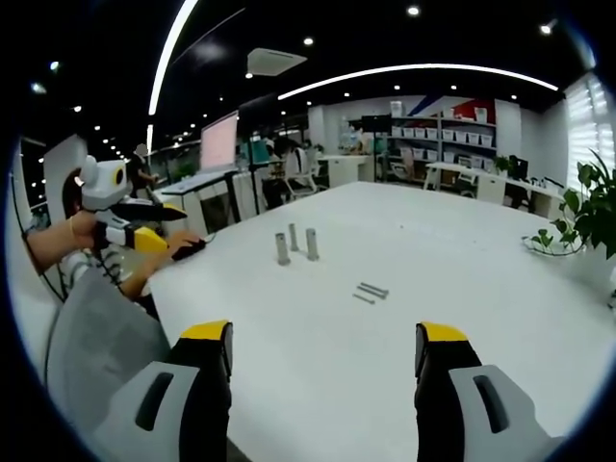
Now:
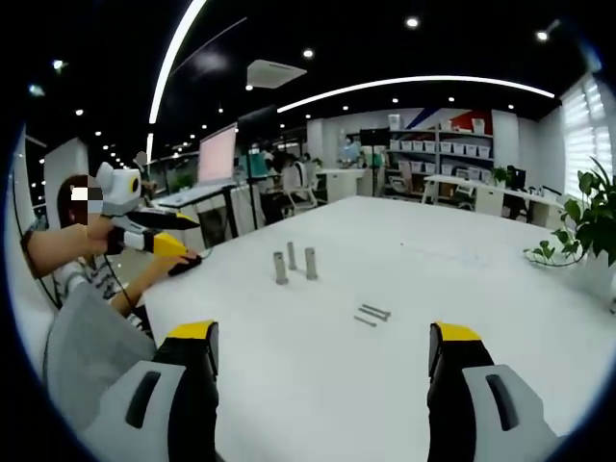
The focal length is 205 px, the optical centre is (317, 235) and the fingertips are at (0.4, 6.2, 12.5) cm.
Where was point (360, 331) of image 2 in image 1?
[358, 309]
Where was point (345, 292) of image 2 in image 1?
[344, 271]
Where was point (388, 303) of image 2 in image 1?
[385, 283]
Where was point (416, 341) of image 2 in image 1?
[412, 319]
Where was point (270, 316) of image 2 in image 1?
[273, 295]
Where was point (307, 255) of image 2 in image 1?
[308, 236]
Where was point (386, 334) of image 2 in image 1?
[383, 312]
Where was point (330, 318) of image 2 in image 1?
[330, 296]
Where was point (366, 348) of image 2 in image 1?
[364, 325]
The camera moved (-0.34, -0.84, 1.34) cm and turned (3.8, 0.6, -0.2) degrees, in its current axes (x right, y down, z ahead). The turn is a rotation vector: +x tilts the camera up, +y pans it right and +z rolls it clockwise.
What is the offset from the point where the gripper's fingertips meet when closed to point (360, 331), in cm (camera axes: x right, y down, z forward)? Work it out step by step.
In image 1: (358, 309)
Lens distortion: small
Corrected for the turn = (358, 309) rotated by (-3.8, -0.6, 0.2) degrees = (357, 325)
Shift in y = 325 - 331 = -6 px, too small to triangulate
Depth by eye ≈ 26.7 cm
Right of the camera ≈ 6.2 cm
Down from the camera ≈ 13.8 cm
From the fingertips = (right, down, depth) - fingertips = (6.2, 13.8, 26.7) - (0.4, 6.2, 12.5) = (5.8, 7.6, 14.2) cm
Between the fingers? no
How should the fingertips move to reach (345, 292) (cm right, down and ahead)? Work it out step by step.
In image 1: (344, 271)
Lens distortion: small
Corrected for the turn = (344, 271) rotated by (-3.8, -0.6, 0.2) degrees = (342, 285)
Shift in y = 285 - 292 = -7 px, too small to triangulate
Depth by eye ≈ 36.0 cm
Right of the camera ≈ 5.0 cm
Down from the camera ≈ 10.3 cm
From the fingertips = (right, down, depth) - fingertips = (5.0, 10.3, 36.0) - (0.4, 6.2, 12.5) = (4.6, 4.1, 23.5) cm
Between the fingers? no
